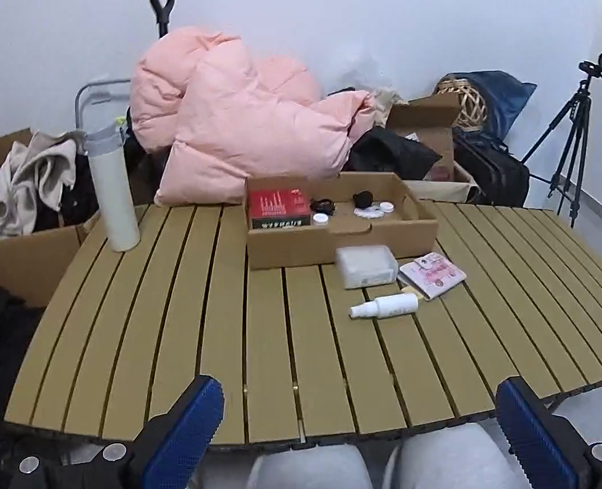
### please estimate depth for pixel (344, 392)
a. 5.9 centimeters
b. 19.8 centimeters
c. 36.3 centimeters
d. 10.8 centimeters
c.

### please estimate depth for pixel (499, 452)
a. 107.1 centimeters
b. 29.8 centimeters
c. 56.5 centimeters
b.

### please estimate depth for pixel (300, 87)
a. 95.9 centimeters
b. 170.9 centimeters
a.

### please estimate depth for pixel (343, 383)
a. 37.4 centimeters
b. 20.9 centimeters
a.

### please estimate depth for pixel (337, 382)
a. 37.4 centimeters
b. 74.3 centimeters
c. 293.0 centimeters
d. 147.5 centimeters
a.

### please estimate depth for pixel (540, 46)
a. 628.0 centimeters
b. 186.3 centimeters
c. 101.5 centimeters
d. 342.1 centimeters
c.

